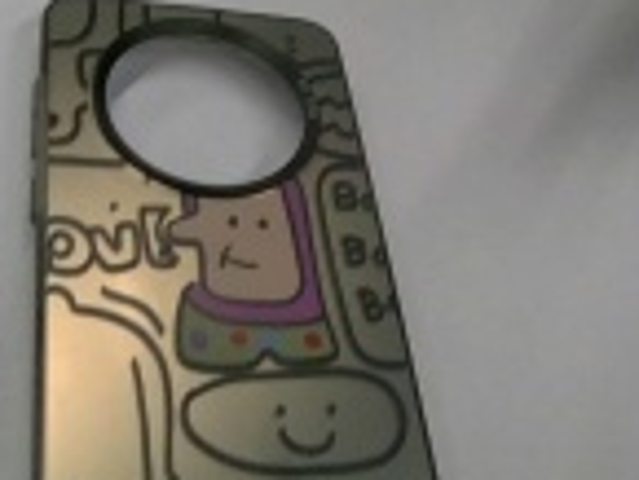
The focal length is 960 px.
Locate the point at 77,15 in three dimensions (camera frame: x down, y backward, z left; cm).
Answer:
(-5.7, -23.5, 6.1)

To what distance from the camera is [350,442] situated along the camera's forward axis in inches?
7.59

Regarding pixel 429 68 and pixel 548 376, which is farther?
pixel 429 68

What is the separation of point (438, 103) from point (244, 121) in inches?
2.32

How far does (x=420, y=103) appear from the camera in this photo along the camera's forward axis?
27.0 cm

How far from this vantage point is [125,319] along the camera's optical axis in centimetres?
19.2

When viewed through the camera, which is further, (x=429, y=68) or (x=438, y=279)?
(x=429, y=68)

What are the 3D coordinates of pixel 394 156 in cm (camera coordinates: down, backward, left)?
(-2.3, -25.6, -1.9)

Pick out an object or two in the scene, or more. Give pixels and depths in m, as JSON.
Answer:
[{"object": "phone case", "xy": [248, 367], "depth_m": 0.195}]

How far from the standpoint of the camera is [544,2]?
1.027 feet

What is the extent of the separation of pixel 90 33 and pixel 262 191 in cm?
6.1

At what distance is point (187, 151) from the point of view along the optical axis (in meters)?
0.24

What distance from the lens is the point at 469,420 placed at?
0.22 meters

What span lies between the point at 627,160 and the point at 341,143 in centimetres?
9.5

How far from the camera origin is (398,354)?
8.16 inches

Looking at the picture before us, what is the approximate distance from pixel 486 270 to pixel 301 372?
0.07 meters

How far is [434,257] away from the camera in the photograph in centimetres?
24.1

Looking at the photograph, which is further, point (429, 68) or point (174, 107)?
point (429, 68)
